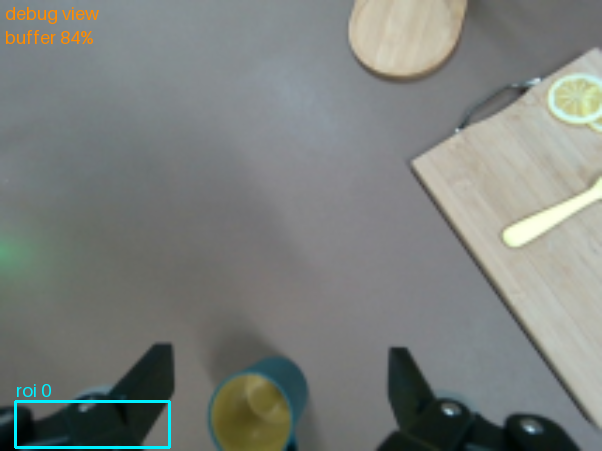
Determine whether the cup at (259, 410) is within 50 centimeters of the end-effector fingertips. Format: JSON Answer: {"answer": true}
